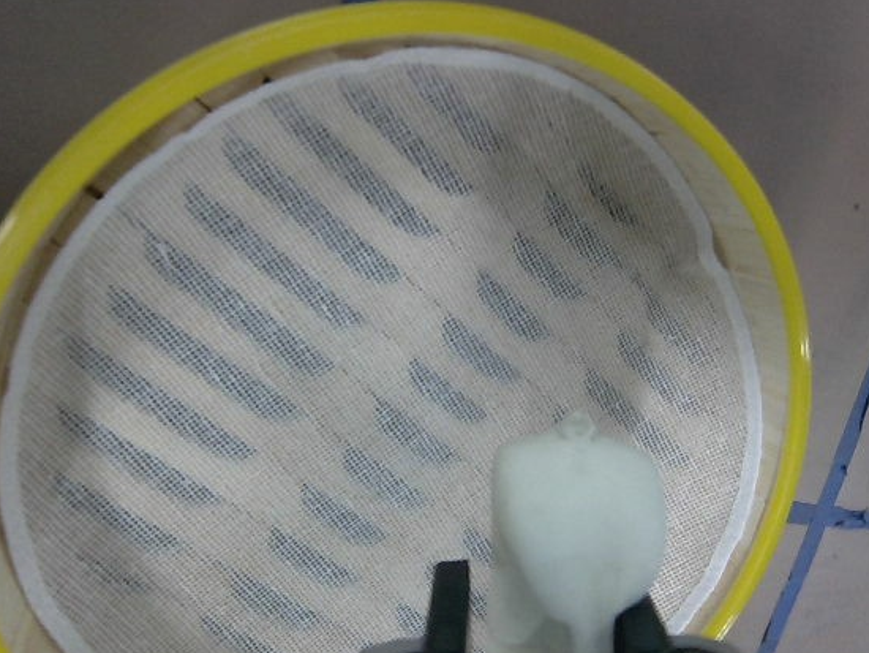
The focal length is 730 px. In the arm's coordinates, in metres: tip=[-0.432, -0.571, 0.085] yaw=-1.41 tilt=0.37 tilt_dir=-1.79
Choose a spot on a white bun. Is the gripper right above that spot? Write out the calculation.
White bun: at (577, 549)
Going straight down, the gripper lands at: (535, 610)
Error right in the picture ≈ 0.007 m
Error up in the picture ≈ 0.017 m
Picture right, in the arm's axes = (cos(yaw), sin(yaw)) = (cos(-1.41), sin(-1.41)) = (0.160, -0.987)
Picture up, in the arm's axes = (-sin(yaw), cos(yaw)) = (0.987, 0.160)
Move = error right * picture right + error up * picture up = 0.007 * (0.160, -0.987) + 0.017 * (0.987, 0.160) = (0.018, -0.004) m
Goal = tip + move = (-0.432, -0.571) + (0.018, -0.004) = (-0.414, -0.575) m
Length of the move = sqrt(0.018^2 + (-0.004)^2) = 0.018 m
Lined up (within 0.02 m)? 0.018 < 0.02, so yes
